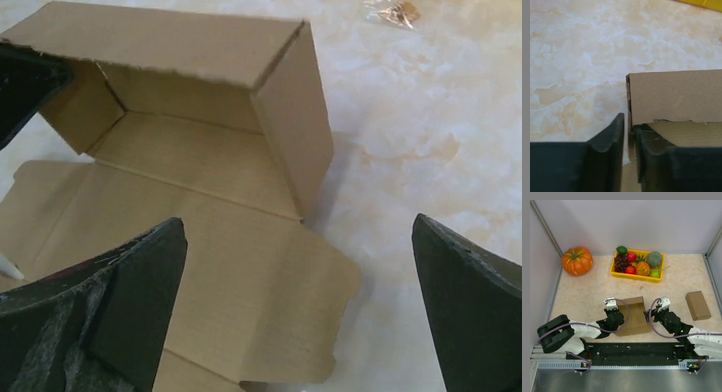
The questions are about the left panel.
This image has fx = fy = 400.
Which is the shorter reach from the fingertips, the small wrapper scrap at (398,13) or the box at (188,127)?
The box.
